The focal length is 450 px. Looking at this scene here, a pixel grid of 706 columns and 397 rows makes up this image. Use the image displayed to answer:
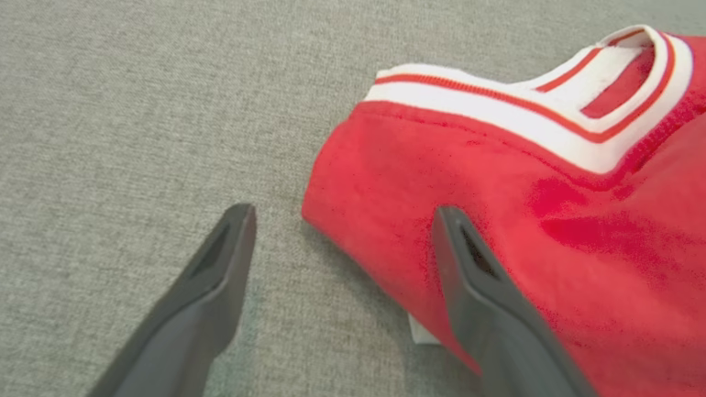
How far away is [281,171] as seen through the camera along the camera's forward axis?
14.7 centimetres

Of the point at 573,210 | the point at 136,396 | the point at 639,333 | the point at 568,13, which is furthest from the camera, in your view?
the point at 568,13

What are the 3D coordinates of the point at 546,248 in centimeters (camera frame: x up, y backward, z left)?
(-1.2, -10.7, -4.5)

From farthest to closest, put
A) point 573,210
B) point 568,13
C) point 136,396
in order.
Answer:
1. point 568,13
2. point 573,210
3. point 136,396

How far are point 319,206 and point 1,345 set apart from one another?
8.8cm

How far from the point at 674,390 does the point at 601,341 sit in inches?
0.70

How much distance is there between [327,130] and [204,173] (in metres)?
0.046

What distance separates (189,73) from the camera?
0.540ft

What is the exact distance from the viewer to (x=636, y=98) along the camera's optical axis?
168 mm

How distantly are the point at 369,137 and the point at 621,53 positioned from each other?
14.5cm

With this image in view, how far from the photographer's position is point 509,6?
0.782 ft

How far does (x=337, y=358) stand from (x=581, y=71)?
16.2cm

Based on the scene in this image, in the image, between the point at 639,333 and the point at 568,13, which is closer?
the point at 639,333

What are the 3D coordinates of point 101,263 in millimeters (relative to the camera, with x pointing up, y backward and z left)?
(-18, -120, 70)

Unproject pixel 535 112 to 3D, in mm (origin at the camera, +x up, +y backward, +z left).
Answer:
(26, -138, -56)

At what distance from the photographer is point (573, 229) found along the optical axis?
11.2 centimetres

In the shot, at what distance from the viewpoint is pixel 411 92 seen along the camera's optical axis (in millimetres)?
134

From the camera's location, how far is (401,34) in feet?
0.661

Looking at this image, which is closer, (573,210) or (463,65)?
(573,210)

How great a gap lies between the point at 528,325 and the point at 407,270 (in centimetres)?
4.3

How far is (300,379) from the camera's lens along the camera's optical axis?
0.114m

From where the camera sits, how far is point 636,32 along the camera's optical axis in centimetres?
20.2
